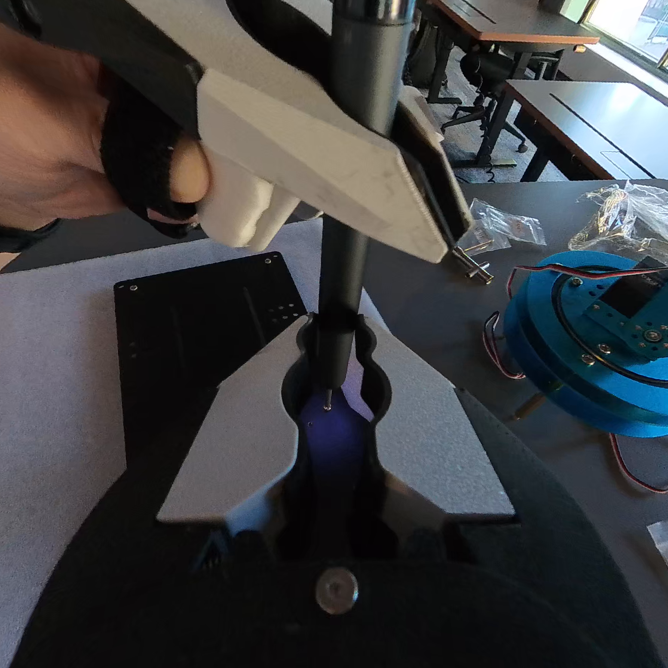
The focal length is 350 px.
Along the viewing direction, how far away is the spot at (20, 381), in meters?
0.227
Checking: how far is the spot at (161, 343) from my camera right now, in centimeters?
24.3
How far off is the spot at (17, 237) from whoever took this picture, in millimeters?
175
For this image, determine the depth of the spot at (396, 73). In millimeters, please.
79
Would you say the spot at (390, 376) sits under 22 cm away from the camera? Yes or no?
yes
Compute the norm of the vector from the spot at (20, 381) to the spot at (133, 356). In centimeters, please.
6.9
